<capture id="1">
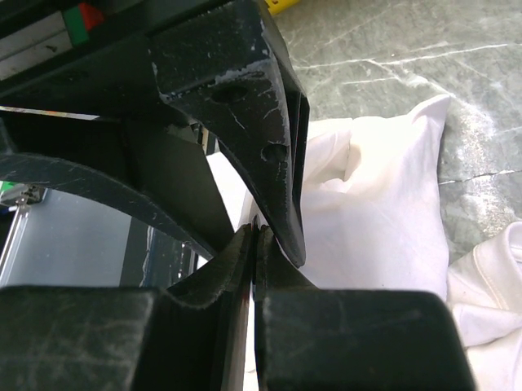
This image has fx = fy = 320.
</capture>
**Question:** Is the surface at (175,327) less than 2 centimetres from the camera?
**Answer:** no

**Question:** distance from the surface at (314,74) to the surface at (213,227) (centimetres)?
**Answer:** about 30.7 centimetres

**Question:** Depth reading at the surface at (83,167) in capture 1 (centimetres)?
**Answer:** about 8.6 centimetres

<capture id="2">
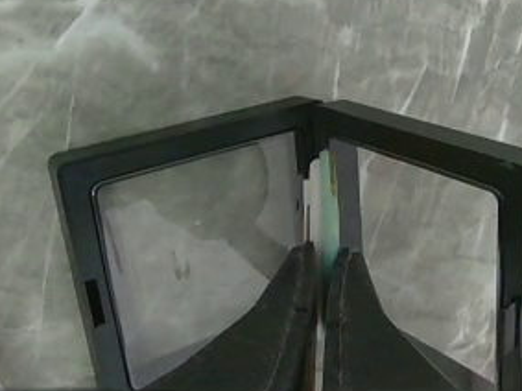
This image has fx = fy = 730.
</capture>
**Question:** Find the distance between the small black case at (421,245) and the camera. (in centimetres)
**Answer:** about 23.9 centimetres

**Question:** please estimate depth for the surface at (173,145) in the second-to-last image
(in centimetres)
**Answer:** about 13.3 centimetres

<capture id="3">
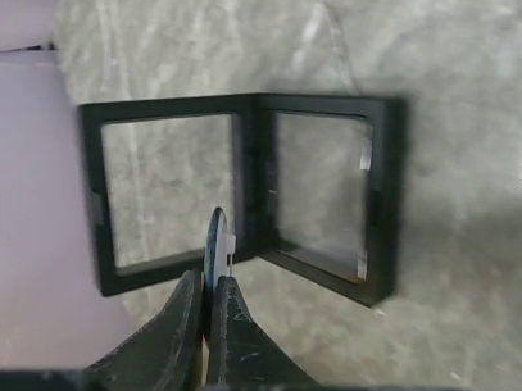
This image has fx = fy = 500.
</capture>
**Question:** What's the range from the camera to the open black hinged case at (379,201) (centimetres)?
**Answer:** about 16.6 centimetres

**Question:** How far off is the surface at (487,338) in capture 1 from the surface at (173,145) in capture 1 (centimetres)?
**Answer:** about 21.6 centimetres

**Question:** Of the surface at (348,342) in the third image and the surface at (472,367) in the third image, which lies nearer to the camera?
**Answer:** the surface at (472,367) in the third image

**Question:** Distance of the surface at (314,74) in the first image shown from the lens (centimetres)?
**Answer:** about 39.4 centimetres

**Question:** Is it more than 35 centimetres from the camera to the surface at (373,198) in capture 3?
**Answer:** no

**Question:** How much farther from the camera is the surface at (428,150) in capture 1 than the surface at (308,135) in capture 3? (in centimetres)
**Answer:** 5.6 centimetres

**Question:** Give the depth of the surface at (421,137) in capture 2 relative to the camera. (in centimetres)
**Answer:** about 15.5 centimetres

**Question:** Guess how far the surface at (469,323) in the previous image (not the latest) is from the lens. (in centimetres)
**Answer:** about 26.4 centimetres

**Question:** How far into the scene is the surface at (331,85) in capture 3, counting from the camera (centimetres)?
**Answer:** about 18.4 centimetres

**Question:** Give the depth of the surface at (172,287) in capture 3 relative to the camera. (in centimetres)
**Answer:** about 31.5 centimetres

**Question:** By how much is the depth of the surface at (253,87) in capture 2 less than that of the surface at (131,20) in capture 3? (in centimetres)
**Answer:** 11.1 centimetres

